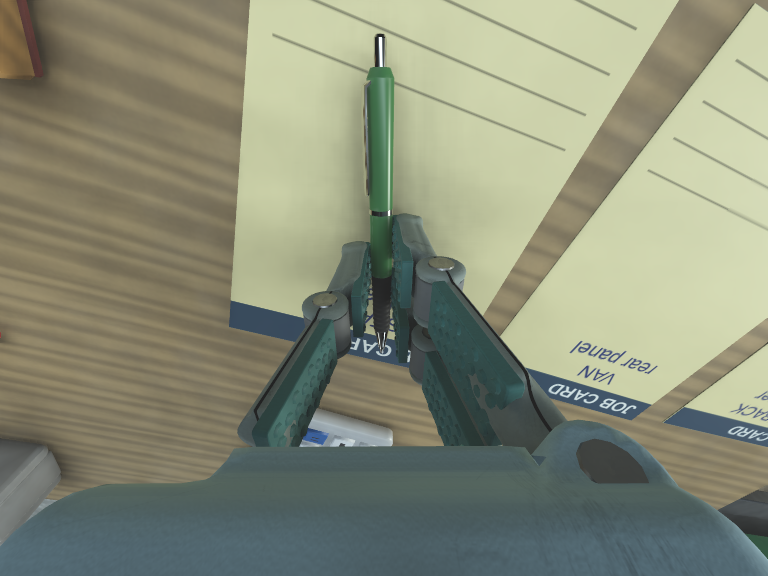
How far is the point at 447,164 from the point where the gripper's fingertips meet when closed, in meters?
0.060

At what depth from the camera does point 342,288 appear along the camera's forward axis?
10.4cm

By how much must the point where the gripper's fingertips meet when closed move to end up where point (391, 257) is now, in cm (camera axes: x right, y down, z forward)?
(0.5, -0.9, 0.9)

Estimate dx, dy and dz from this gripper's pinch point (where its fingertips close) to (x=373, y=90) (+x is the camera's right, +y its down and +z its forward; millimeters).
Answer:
(-2, -63, -27)

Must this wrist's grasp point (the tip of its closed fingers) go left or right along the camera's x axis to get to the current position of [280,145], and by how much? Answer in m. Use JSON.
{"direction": "left", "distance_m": 0.045}

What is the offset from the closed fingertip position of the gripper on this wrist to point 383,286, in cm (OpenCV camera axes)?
(0.1, 0.5, 1.4)

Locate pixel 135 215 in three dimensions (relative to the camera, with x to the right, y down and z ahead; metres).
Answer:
(-0.125, -0.037, 0.150)

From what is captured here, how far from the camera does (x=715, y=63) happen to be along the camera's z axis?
0.119m

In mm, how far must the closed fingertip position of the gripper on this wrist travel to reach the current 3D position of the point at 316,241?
48

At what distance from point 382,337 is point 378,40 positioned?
0.126 metres

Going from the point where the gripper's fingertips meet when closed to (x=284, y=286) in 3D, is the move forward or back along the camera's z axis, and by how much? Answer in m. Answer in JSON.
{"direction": "forward", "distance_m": 0.042}

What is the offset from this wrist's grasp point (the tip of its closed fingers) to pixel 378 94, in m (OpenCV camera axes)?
(-0.001, -0.062, -0.027)

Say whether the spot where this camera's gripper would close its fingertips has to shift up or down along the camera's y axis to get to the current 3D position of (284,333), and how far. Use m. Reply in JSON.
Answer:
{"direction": "down", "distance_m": 0.034}

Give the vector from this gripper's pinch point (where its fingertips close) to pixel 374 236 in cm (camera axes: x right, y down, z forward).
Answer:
(-0.3, -1.7, 0.1)

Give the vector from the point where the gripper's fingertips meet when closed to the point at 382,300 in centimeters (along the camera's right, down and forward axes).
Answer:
(0.0, 1.2, 1.8)

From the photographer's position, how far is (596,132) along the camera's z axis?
0.131 metres

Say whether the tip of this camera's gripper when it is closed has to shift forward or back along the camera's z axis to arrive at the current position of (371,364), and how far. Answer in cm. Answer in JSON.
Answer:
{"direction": "forward", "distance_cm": 7.7}

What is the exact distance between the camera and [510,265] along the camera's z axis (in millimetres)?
166
